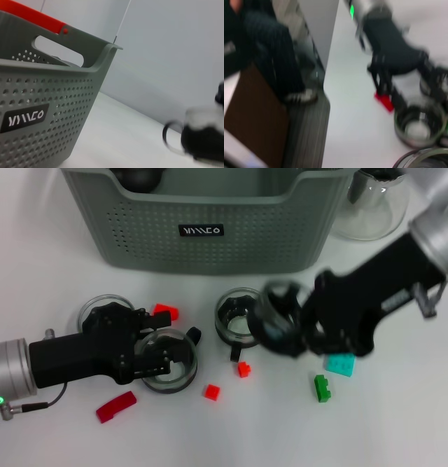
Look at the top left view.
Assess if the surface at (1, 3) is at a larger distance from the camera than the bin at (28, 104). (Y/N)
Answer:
Y
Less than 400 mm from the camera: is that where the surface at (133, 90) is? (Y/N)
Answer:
N
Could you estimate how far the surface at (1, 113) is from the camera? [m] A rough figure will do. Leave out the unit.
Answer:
0.23
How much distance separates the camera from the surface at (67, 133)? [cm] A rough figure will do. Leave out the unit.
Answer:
35
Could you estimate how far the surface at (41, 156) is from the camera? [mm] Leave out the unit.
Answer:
312
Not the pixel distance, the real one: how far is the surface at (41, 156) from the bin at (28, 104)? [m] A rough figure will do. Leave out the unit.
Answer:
0.09
